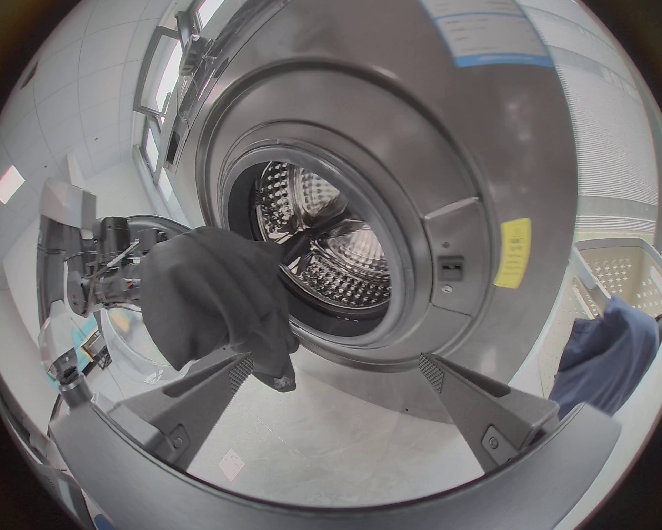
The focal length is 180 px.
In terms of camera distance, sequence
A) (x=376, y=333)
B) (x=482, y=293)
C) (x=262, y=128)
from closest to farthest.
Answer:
(x=482, y=293), (x=262, y=128), (x=376, y=333)

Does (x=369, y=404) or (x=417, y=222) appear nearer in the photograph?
(x=417, y=222)

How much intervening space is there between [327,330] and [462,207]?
290 millimetres

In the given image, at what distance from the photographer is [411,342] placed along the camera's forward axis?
203 mm

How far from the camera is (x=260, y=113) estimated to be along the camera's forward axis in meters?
0.136

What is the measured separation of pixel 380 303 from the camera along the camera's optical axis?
0.999 ft

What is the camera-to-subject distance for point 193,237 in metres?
0.147

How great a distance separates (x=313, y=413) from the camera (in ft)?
1.467

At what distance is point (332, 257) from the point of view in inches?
22.77

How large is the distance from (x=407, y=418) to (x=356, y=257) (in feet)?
1.563

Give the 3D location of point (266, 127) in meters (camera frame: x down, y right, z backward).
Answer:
(-0.136, -0.064, -0.144)

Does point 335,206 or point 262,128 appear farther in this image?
point 335,206

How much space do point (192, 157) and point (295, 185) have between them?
32.3cm

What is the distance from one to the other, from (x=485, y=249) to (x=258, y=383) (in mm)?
798

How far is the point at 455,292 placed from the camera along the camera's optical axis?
0.135 metres

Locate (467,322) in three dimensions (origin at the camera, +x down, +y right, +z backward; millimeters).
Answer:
(54, 128, -139)

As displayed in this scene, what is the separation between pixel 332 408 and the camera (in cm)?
44.8

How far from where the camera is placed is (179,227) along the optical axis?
285mm

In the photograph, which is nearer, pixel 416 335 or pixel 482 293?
pixel 482 293

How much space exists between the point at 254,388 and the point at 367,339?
61.8 cm

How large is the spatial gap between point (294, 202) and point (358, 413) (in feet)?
2.176

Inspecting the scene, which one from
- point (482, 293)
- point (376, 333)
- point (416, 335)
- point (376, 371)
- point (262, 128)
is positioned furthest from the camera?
point (376, 371)

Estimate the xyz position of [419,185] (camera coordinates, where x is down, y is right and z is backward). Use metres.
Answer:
(-0.055, 0.061, -0.111)
